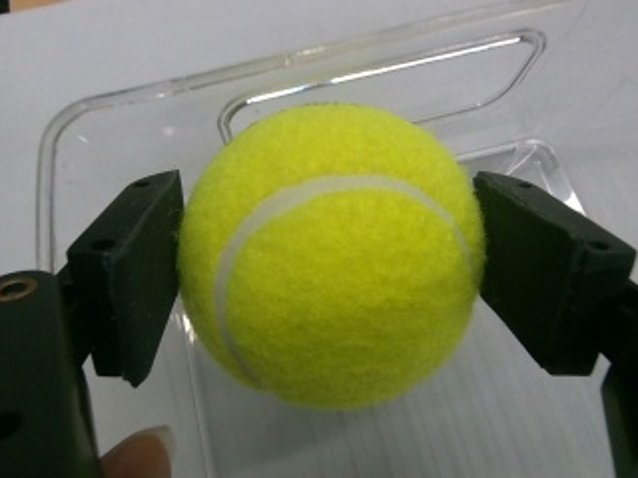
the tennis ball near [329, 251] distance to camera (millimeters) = 79
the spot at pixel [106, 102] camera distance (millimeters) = 183
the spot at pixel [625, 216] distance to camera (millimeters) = 162
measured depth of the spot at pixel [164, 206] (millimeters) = 95
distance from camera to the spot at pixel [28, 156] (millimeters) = 177
